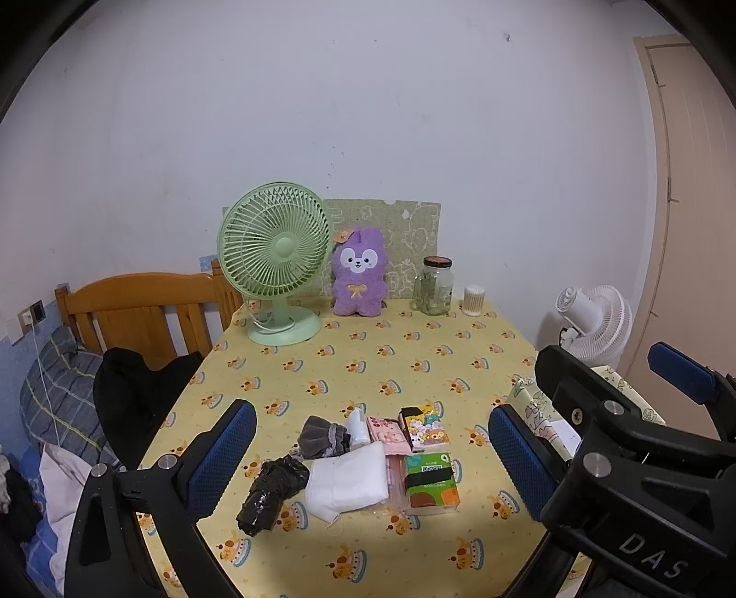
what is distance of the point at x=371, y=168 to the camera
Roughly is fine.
0.66m
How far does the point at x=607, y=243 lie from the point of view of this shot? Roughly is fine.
0.78m
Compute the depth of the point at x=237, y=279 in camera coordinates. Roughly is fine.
0.46m
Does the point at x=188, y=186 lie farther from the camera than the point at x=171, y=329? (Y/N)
N
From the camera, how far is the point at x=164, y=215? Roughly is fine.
0.63m
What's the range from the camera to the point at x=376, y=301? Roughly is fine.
0.70m
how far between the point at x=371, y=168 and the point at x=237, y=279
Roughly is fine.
0.45m
